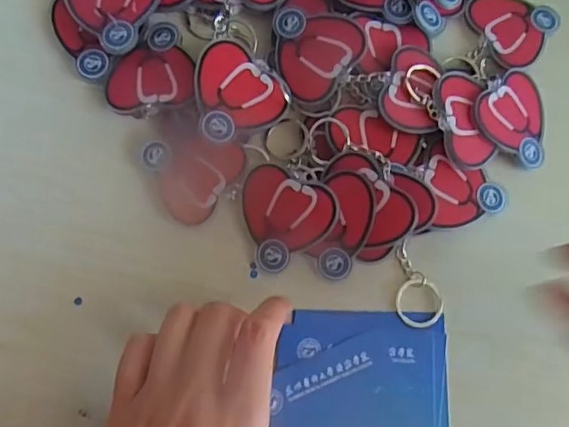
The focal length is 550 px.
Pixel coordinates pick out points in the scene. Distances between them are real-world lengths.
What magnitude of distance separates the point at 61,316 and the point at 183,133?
0.11m

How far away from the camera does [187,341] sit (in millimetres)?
237

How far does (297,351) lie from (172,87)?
0.15 metres

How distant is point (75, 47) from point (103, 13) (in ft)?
0.08

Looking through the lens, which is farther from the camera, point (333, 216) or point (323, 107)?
point (323, 107)

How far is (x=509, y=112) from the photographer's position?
0.30 metres

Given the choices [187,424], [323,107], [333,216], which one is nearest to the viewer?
[187,424]

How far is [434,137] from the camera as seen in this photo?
0.971 feet

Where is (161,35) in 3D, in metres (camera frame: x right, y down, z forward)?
(-0.067, -0.097, 0.299)

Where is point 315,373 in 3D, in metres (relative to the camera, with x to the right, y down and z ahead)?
(0.016, 0.080, 0.272)

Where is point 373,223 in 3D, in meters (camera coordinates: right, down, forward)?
(0.045, 0.005, 0.277)

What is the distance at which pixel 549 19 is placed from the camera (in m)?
0.33

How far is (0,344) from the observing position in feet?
0.87

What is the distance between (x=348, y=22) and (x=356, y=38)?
11mm

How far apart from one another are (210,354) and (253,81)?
143 mm

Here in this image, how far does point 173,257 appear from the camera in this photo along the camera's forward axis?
0.923 ft

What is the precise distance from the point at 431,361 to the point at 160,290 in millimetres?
142

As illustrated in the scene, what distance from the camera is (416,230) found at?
280mm

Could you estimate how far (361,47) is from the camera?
296 millimetres

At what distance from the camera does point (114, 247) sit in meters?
0.28

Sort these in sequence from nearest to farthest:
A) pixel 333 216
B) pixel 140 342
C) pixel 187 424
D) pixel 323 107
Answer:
pixel 187 424
pixel 140 342
pixel 333 216
pixel 323 107

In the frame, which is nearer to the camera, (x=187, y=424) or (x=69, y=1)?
(x=187, y=424)
